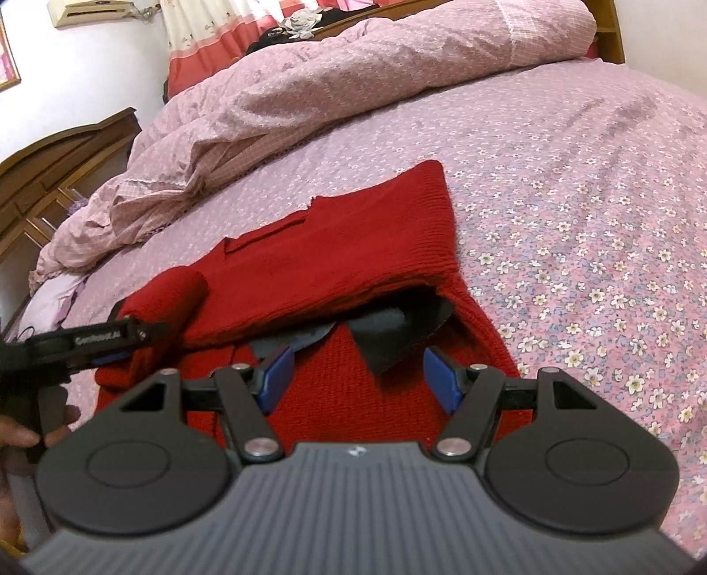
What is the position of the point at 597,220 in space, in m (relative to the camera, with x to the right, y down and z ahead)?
(0.193, -0.042, 0.212)

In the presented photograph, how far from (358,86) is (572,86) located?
0.419 m

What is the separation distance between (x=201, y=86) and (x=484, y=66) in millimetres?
1118

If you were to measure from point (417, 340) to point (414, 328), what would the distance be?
0.048ft

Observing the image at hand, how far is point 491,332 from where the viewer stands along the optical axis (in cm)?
17.2

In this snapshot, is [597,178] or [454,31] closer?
[597,178]

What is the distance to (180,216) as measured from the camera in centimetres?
69.8

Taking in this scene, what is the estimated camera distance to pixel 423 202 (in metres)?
0.278

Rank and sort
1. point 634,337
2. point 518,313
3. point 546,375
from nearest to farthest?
point 546,375
point 634,337
point 518,313

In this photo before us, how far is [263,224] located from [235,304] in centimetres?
19.1

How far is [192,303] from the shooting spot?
298mm

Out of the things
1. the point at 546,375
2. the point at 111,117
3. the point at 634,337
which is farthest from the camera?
the point at 111,117

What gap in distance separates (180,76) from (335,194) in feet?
8.399

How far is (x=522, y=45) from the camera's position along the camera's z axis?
0.521 m

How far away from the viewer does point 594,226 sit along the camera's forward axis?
21.0cm

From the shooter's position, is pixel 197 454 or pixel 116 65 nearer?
pixel 197 454

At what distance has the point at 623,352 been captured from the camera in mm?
140

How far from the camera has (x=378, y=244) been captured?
0.266 m

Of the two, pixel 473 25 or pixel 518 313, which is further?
pixel 473 25

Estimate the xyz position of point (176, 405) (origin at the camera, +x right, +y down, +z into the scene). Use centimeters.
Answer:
(-4.4, 3.3, 6.7)

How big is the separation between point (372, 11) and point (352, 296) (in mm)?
2416

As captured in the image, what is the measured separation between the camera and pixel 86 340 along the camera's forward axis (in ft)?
0.526

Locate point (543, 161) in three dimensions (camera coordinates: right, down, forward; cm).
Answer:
(19.6, -11.7, 29.4)
